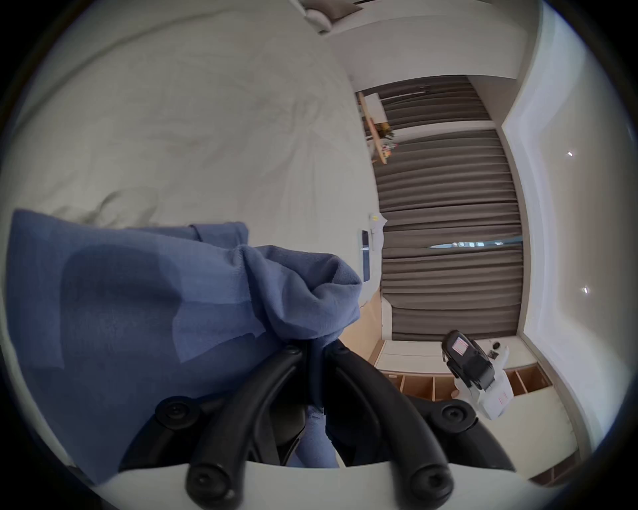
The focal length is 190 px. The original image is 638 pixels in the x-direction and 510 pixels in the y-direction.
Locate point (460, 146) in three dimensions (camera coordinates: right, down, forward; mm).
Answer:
(2202, -1707, 2069)

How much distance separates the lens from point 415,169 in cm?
248.8

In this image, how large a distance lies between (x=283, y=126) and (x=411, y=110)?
348.9cm

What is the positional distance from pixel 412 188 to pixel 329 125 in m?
2.694

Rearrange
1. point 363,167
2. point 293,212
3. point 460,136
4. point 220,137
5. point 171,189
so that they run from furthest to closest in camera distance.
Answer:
point 460,136
point 363,167
point 293,212
point 220,137
point 171,189

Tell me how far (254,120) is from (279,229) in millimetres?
139

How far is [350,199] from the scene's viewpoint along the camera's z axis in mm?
433

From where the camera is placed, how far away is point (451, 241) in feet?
7.681

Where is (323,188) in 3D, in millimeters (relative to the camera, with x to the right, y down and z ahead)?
(8, -118, 319)

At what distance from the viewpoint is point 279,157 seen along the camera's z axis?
21.6cm

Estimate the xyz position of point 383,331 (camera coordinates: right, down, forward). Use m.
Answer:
(1.098, 1.298, 2.951)

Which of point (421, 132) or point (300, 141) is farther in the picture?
point (421, 132)

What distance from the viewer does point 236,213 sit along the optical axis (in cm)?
16.3

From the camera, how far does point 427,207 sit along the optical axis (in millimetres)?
2465

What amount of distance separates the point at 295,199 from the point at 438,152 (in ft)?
10.375

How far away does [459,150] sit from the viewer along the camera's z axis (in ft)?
6.844

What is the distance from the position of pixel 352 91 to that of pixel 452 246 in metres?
2.565

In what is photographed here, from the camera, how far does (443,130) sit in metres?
2.138

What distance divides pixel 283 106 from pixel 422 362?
280.2 centimetres

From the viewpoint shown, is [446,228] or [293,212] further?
[446,228]

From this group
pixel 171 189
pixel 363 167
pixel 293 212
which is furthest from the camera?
pixel 363 167

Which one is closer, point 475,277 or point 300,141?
point 300,141

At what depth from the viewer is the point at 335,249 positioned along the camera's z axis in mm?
344
